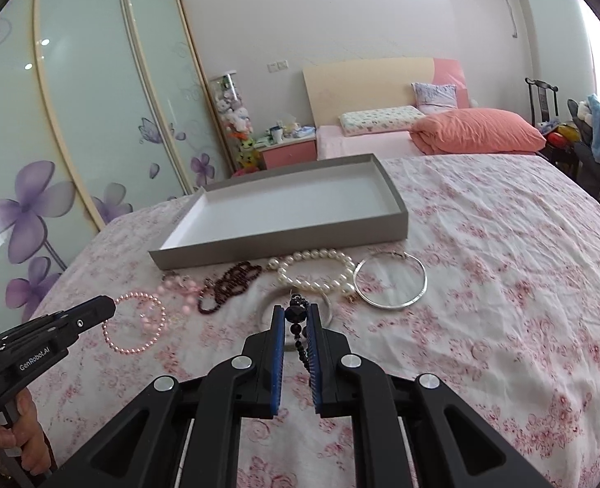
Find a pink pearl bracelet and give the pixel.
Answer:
[133, 323]

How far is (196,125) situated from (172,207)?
1.626m

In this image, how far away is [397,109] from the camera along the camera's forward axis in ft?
5.744

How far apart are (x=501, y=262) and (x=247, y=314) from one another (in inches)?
10.10

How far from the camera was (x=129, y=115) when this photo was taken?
42.11 inches

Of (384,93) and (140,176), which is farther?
(384,93)

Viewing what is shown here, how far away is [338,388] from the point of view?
6.4cm

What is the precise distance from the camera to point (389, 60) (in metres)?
1.653

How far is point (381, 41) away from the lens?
5.240 ft

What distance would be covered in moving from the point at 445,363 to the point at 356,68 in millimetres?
2270

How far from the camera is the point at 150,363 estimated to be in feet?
0.638

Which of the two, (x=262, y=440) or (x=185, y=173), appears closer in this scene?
(x=262, y=440)

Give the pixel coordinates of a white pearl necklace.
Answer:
(317, 276)

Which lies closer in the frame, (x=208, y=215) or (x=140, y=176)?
(x=208, y=215)

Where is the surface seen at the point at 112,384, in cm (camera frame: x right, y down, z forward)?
(-19.1, 14.2, 17.6)

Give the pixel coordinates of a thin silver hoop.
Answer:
(391, 282)

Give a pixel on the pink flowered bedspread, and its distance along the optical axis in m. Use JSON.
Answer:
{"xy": [481, 270], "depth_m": 0.194}

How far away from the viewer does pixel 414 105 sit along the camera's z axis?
183.8cm

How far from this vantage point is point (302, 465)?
0.365ft

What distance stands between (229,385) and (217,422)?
0.014 metres

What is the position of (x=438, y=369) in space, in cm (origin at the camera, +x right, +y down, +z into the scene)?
(9.7, 8.6, 14.2)
